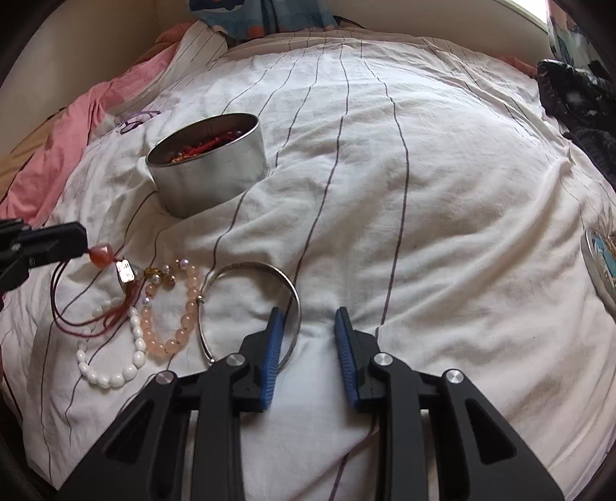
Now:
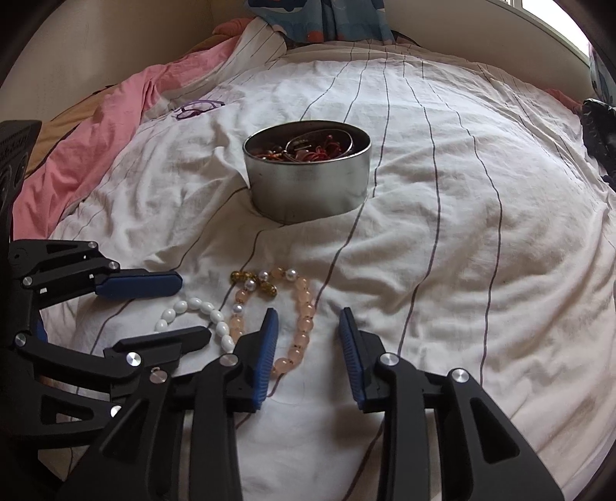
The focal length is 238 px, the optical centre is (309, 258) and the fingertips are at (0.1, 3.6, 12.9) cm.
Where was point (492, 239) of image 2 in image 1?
[395, 203]
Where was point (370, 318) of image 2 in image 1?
[248, 299]
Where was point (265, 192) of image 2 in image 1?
[165, 193]
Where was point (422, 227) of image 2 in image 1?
[306, 202]
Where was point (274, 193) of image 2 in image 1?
[171, 192]
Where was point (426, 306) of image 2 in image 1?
[309, 284]
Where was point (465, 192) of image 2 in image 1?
[366, 156]
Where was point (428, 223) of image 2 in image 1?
[315, 197]
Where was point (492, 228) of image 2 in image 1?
[396, 190]
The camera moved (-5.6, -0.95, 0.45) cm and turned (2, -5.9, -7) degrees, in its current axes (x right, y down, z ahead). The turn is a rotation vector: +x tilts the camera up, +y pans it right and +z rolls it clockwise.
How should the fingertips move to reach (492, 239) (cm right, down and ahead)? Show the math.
Match in image 1: (395, 203)
Lens distortion: too large to triangulate
Depth by eye: about 12.8 cm
Right of the camera: about 12.7 cm
Down from the camera: about -1.3 cm
From the fingertips = (right, down, depth) - fingertips = (12.7, -1.3, 12.8) - (0.1, 3.6, 12.9) = (12.6, -4.9, -0.1) cm
Between the fingers? no
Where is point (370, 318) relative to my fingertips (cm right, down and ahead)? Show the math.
Match in image 1: (248, 299)
Lens distortion: small
Without the rotation = (248, 299) rotated by (-2, 5.9, 7) degrees = (268, 300)
Shift in x = 268 - 370 = -102 px
Pixels from centre = 268 - 309 = -41 px
Depth = (focal length * move right - pixels from centre * move ahead) / shift = (238 * (-5.6) - (-41) * 0.45) / (-102) = (-1332.8 - (-18.45)) / (-102) = -1314.35 / (-102) = 12.9 cm
Right of the camera: about 3.5 cm
Down from the camera: about 3.4 cm
From the fingertips = (right, down, depth) - fingertips = (3.5, 3.4, 12.9) - (0.1, 3.6, 12.9) = (3.4, -0.2, 0.0) cm
Between the fingers? maybe
